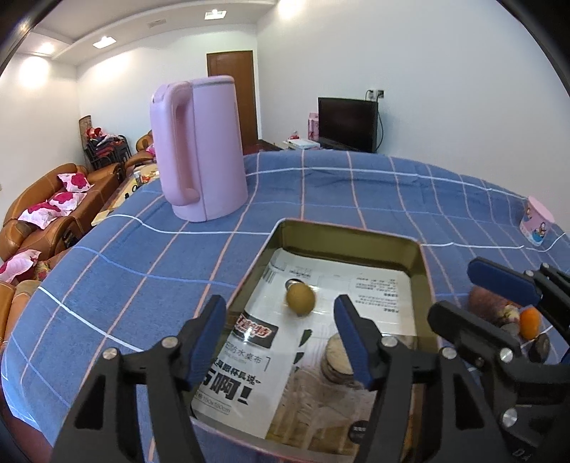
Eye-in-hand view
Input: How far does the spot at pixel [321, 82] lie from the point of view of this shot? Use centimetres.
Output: 184.3 cm from the camera.
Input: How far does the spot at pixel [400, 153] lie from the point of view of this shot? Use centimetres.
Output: 133.2 cm from the camera.
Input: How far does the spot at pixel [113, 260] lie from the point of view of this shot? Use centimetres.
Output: 22.7 cm from the camera.
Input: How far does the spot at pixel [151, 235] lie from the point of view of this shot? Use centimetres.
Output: 28.6 cm from the camera.
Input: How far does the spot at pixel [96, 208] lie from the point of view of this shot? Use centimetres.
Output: 164.2 cm from the camera.
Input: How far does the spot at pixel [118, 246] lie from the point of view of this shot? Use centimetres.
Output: 24.4 cm from the camera.
